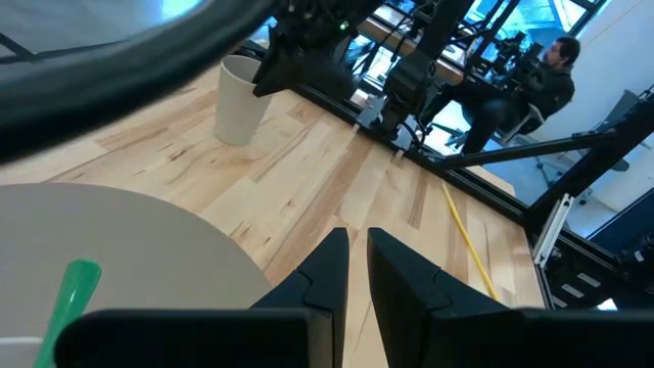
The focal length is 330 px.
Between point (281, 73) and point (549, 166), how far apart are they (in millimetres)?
3923

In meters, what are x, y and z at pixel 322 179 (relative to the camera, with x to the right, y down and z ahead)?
(-0.011, -0.013, 0.528)

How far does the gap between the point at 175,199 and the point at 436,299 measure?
0.371 metres

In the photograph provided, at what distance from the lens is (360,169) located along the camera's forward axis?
0.602 meters

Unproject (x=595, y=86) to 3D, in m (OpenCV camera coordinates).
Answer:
(2.681, -1.017, 3.297)

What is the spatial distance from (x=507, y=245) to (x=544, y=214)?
0.440ft

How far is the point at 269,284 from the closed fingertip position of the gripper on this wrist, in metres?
0.261

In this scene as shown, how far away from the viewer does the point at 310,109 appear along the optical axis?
0.693m

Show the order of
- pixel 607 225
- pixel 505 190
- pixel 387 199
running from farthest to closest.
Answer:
pixel 607 225, pixel 505 190, pixel 387 199

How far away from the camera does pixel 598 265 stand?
0.687 metres

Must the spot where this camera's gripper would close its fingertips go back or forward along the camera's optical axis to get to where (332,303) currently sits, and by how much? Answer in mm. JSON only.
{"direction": "back", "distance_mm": 49}

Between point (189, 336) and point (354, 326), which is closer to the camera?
point (189, 336)

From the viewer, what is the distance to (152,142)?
0.429 meters

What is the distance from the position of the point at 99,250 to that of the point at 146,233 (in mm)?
43

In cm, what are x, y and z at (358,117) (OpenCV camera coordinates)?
(6.3, -15.3, 72.2)

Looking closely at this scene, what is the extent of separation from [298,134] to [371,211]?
19.7cm

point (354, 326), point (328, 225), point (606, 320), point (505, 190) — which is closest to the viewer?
point (606, 320)

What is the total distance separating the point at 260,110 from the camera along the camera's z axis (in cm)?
48.5

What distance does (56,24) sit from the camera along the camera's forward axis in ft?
6.653

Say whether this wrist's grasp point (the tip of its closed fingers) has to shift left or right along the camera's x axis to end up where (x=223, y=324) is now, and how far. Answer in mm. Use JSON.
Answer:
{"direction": "left", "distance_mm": 21}

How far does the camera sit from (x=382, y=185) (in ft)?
1.935

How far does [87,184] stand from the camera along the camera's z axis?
1.125 feet

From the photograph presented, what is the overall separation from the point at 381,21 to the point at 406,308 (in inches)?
85.68

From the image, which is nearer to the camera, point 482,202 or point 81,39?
point 482,202

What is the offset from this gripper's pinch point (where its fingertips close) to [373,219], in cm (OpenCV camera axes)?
(5.8, 3.0, 39.8)

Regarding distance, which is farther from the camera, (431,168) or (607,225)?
(607,225)

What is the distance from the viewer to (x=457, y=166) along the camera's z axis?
0.703 meters
